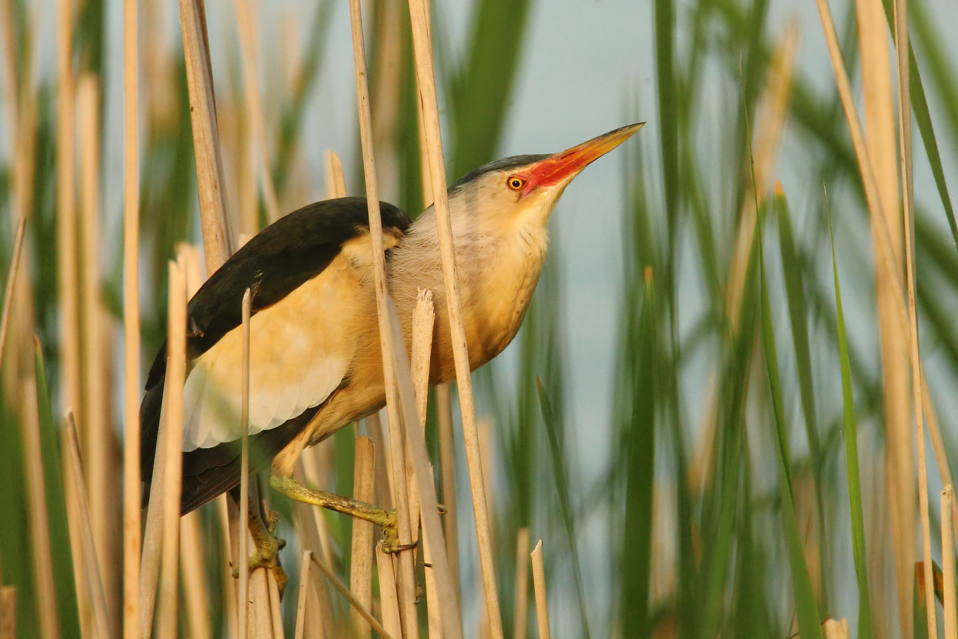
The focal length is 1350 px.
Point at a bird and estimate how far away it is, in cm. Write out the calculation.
Position in the image: (343, 322)
Opposite edges: (143, 475), (642, 123)
Size in pixels = sqrt((642 - 143)**2 + (475 - 123)**2) = 611 px
Physical size ~ 28.0 cm
Depth = focal length * physical size / size in pixels = 1350 * 28.0 / 611 = 61.9 cm
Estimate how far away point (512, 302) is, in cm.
62.4
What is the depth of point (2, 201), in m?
0.644
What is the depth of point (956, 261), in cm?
50.7
